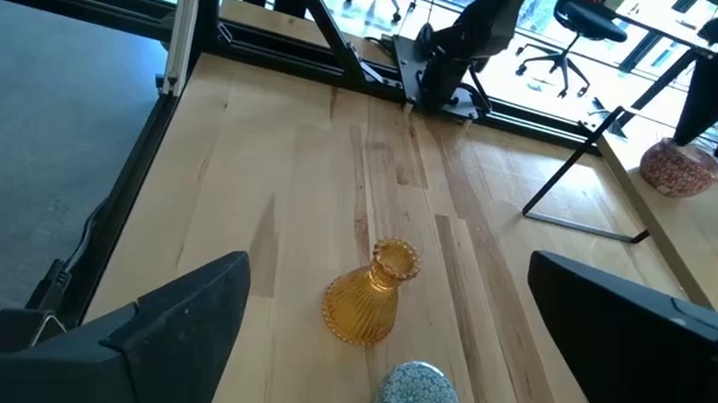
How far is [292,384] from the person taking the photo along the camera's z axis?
0.973 feet

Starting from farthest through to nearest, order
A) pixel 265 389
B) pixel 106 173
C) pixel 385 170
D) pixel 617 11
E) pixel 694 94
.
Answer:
pixel 617 11 → pixel 106 173 → pixel 385 170 → pixel 694 94 → pixel 265 389

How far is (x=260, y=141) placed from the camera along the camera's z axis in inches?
18.05

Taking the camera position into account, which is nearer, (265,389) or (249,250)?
(265,389)

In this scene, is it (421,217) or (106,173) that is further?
(106,173)

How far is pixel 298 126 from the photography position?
499 millimetres

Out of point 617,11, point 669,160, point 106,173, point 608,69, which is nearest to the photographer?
point 669,160

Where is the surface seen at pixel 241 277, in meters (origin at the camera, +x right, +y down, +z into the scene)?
(-0.031, 0.020, 0.100)

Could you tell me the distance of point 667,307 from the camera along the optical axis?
7.1cm

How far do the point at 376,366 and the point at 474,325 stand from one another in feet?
0.389

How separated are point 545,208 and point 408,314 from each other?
30.8cm

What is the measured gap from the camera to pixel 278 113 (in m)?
0.504

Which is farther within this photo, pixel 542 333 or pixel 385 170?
pixel 385 170

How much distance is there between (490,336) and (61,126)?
5.260 feet

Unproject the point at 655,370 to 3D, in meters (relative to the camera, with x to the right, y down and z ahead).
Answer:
(0.053, 0.030, 0.068)

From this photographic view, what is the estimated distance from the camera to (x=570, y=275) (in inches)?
3.51

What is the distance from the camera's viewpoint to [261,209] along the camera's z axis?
1.296 feet

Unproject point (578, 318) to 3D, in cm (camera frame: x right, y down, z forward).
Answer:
(5.0, 2.7, 8.7)

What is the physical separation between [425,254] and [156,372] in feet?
1.243

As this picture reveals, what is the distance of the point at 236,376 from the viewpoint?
288 mm

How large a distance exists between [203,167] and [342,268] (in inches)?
7.17

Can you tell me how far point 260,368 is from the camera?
29.7 centimetres

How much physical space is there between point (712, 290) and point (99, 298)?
479 mm
